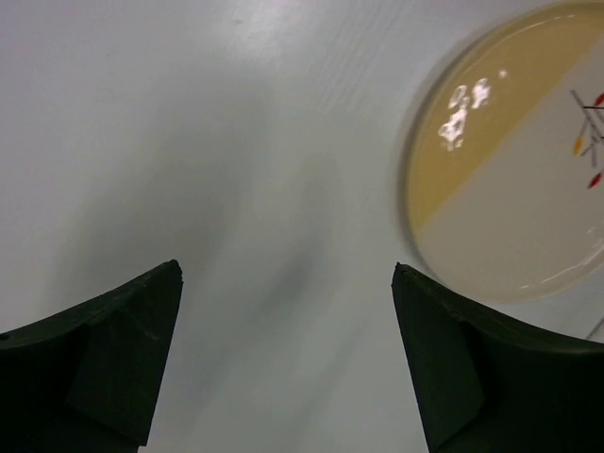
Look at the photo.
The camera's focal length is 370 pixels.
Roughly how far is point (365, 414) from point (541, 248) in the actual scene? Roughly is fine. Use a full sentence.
The actual distance between point (365, 414) and point (541, 248) is close to 20 cm.
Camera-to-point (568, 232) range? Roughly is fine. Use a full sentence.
The camera sees point (568, 232) at a depth of 28 cm.
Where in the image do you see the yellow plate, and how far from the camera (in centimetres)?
(510, 160), 25 cm
